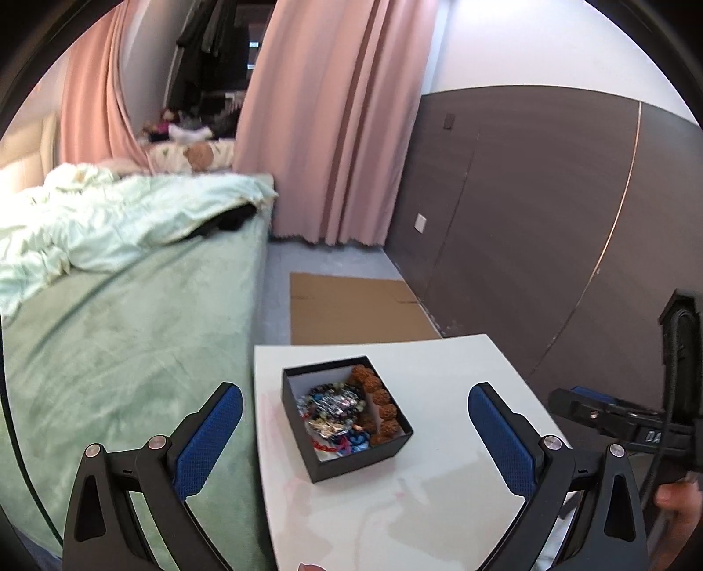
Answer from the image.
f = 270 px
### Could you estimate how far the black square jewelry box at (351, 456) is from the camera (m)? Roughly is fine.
0.22

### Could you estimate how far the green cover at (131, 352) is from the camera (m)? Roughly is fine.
0.29

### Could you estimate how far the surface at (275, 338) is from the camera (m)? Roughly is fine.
1.02

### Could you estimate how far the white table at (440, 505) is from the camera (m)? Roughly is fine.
0.23

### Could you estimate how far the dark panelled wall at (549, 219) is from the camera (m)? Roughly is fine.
0.66

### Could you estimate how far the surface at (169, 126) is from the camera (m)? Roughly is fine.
1.23

